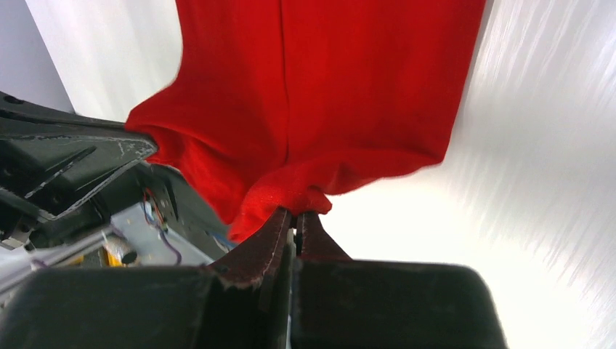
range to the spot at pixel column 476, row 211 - 164 mm
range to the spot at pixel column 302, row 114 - 206 mm
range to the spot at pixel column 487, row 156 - 149 mm
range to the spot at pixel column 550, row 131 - 129 mm
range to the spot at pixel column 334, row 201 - 231 mm
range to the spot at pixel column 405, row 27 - 147 mm
